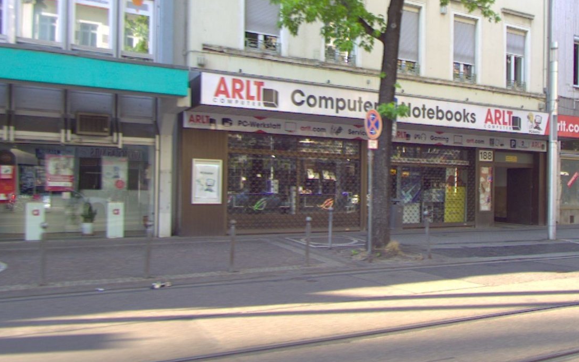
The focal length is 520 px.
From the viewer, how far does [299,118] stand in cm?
1483

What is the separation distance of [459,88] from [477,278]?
10.8m

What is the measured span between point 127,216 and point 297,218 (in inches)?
198

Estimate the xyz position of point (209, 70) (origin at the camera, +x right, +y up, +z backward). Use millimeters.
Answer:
(-2149, 2886, -14388)

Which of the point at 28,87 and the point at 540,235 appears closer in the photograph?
the point at 28,87

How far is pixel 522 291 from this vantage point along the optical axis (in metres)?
7.78

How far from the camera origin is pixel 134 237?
625 inches

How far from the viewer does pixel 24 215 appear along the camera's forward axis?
13.0 meters

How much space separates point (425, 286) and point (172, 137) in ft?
28.7

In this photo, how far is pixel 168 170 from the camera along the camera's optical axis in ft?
46.0

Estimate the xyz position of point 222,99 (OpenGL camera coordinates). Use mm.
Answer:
(-1579, 1874, -12581)

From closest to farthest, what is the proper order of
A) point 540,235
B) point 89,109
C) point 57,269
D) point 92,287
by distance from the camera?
point 92,287
point 57,269
point 89,109
point 540,235

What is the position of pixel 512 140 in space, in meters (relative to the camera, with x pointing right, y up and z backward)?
(8.41, 1.46, -19.09)

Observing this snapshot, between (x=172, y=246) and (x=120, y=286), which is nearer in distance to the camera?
(x=120, y=286)

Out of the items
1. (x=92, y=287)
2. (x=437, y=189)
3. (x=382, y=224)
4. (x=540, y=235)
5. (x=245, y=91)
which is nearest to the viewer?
(x=92, y=287)

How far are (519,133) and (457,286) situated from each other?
11.1 metres

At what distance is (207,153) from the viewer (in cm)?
1428

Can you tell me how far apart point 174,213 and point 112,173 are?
6.22ft

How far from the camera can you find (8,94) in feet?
42.2

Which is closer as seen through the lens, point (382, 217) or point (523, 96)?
point (382, 217)

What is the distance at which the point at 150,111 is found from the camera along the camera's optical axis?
14.2 metres

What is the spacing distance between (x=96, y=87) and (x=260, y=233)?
5969mm

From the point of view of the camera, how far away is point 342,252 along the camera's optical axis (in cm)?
1230
